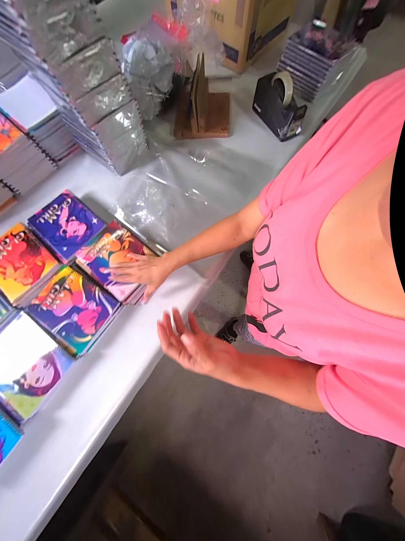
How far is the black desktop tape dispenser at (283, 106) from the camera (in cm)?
60.9
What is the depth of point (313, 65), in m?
0.59
